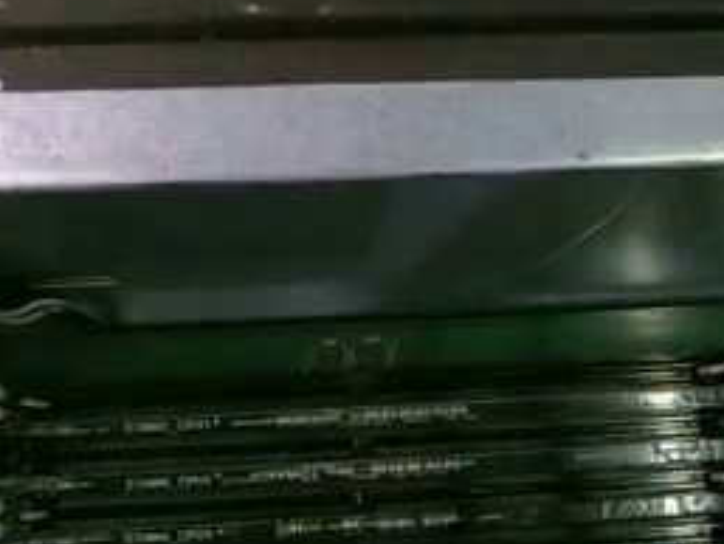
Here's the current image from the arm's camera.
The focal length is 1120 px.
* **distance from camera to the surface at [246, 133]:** 3 in
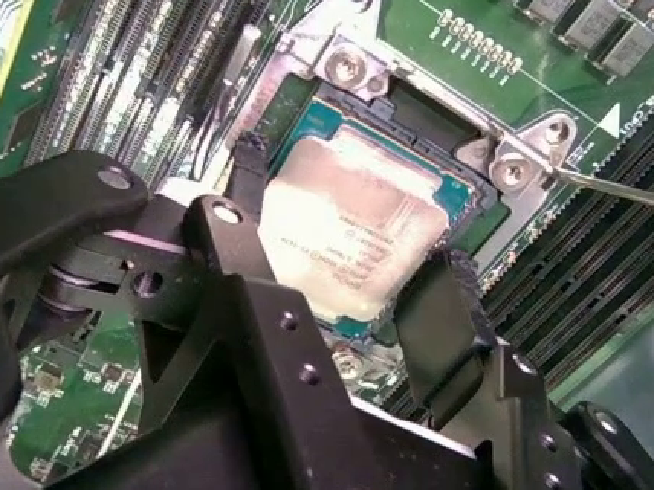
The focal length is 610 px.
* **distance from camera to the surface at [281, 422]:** 3 in
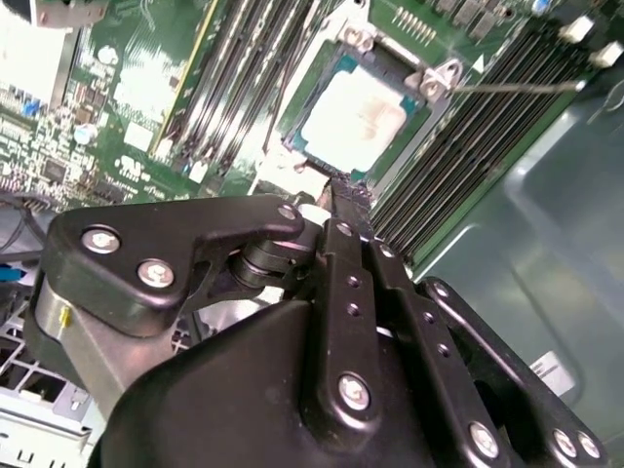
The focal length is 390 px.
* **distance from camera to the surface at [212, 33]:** 6 in
